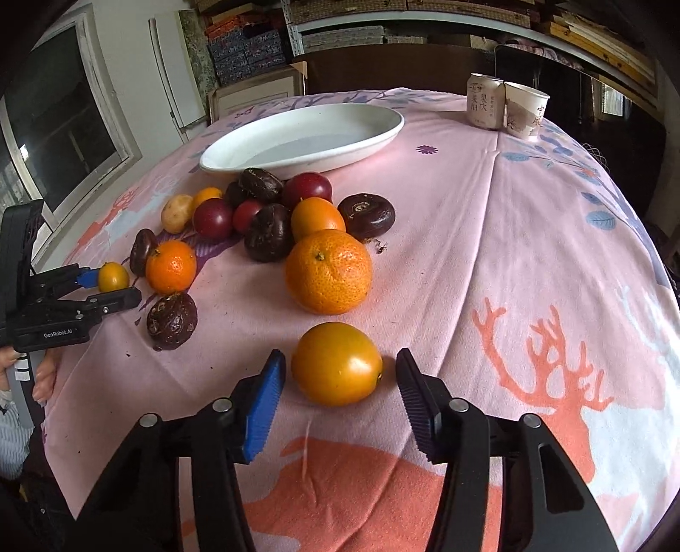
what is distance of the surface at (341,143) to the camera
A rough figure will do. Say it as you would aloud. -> Twenty-nine centimetres.
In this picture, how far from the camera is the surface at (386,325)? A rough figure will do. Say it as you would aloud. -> Fourteen centimetres.
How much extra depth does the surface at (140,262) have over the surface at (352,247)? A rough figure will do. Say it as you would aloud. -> Six centimetres.
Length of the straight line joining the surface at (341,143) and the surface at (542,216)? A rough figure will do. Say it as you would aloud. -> Twenty-four centimetres.
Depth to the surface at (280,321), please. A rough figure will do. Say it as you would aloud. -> Fifteen centimetres.
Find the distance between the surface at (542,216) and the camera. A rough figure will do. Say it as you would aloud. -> Seventeen centimetres.
